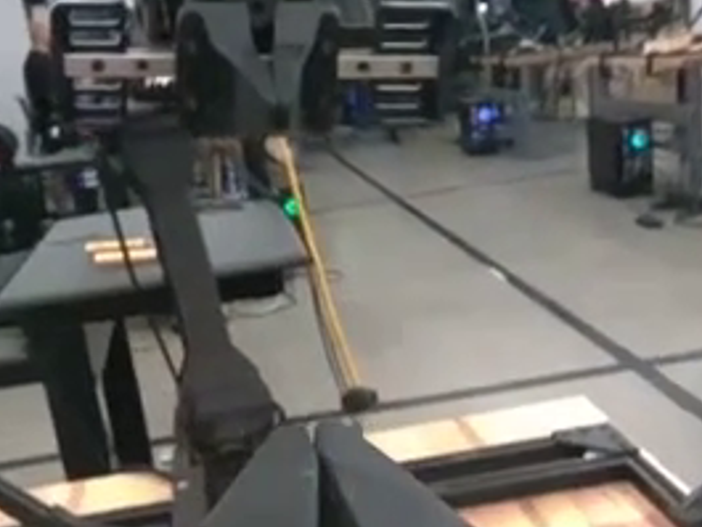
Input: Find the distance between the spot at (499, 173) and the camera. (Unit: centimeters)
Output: Looks like 667.3 cm.
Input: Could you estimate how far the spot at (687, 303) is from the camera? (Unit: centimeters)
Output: I'd say 374.7 cm.
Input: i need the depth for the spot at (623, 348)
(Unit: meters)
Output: Depth: 3.366 m.
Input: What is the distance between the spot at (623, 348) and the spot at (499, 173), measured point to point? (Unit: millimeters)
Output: I'd say 3452 mm.
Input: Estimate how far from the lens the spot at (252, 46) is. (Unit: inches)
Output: I'd say 14.4 in.
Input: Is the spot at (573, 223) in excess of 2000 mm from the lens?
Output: Yep
